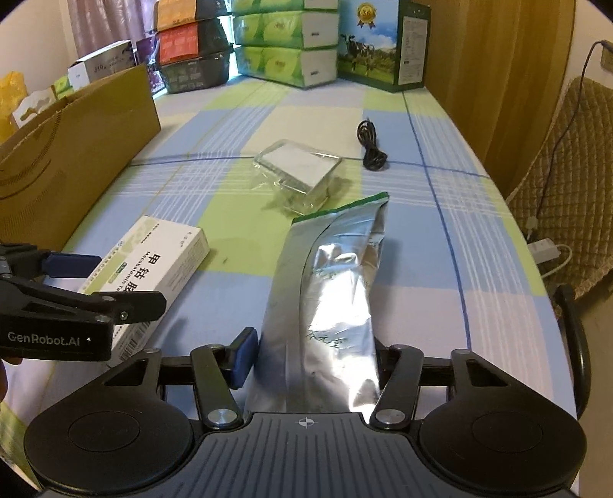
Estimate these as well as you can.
How far is the spot at pixel x=138, y=121 from me, looking through this camera?
(1) 17.6 centimetres
(2) 34.2 centimetres
(3) 66.7 centimetres
Answer: (2) 34.2 centimetres
The spot at pixel x=404, y=340 vs the spot at pixel x=284, y=165: is the first one farther from the camera?
(1) No
(2) Yes
Answer: (1) No
Depth comparison between the spot at pixel x=509, y=149 and the spot at pixel x=201, y=217: which is farther?
(1) the spot at pixel x=201, y=217
(2) the spot at pixel x=509, y=149
Answer: (2) the spot at pixel x=509, y=149
How much distance separates the camera from the spot at pixel x=314, y=249?
(1) 6.4 centimetres
(2) 3.1 centimetres
(3) 1.5 centimetres
(4) 13.4 centimetres
Answer: (4) 13.4 centimetres
Find the distance between the spot at pixel x=222, y=159 and the camera.
(1) 16.0 centimetres
(2) 32.2 centimetres
Answer: (2) 32.2 centimetres
How much distance lies between the spot at pixel x=138, y=121 and the spot at pixel x=404, y=340, point to point?
(1) 44.8 centimetres
(2) 64.8 centimetres
Answer: (1) 44.8 centimetres
